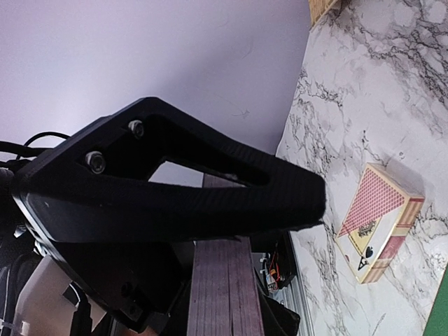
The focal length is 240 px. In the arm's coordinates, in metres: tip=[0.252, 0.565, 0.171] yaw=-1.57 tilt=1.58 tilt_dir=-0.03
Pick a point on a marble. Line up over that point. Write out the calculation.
Marble: pixel (371, 103)
Where the gripper would land: (220, 288)
Offset right in the picture ≈ 0.083 m
Offset up in the picture ≈ 0.158 m
Picture right, in the arm's axes = (cos(yaw), sin(yaw)) = (cos(-1.57), sin(-1.57)) = (0.001, -1.000)
Picture up, in the arm's axes = (-sin(yaw), cos(yaw)) = (1.000, 0.001)
Move = offset right · picture right + offset up · picture up = 0.083 · (0.001, -1.000) + 0.158 · (1.000, 0.001) = (0.158, -0.083) m
New position = tip + move = (0.252, 0.565) + (0.158, -0.083) = (0.410, 0.482) m
Length of the move = √(0.158² + (-0.083)²) = 0.178 m
Lined up before moving (within 0.02 m)? 0.178 ≥ 0.02, so no
